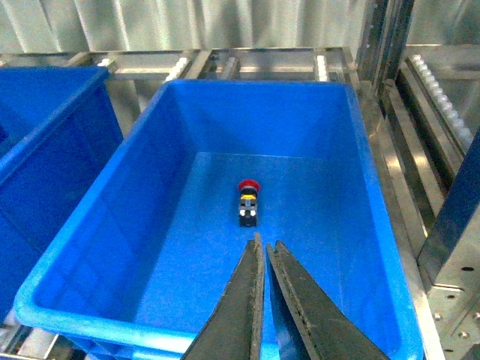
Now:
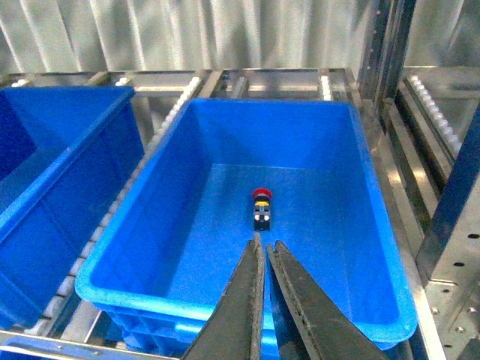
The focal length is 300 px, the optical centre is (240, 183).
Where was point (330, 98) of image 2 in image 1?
[326, 80]
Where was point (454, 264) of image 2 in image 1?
[462, 268]
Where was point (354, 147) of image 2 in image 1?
[350, 134]
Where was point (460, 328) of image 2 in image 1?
[464, 334]
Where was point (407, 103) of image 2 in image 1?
[409, 84]
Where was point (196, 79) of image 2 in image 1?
[184, 59]
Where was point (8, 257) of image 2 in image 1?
out of view
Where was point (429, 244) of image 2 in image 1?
[433, 243]
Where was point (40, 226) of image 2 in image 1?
out of view
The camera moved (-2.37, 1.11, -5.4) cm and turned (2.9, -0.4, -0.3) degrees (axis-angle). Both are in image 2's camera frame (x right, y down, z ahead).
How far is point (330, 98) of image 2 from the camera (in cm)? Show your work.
In image 1: (326, 80)
Lens distortion: small
Corrected for the turn = (326, 80) rotated by (-2.9, 0.4, 0.3) degrees = (327, 97)
Shift in x = 327 - 330 = -3 px, too small to triangulate
Depth by eye ≈ 95.1 cm
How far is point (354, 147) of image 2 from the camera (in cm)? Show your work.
In image 1: (350, 134)
Lens distortion: small
Corrected for the turn = (350, 134) rotated by (-2.9, 0.4, 0.3) degrees = (352, 150)
Shift in y = 150 - 147 = 3 px, too small to triangulate
Depth by eye ≈ 50.2 cm
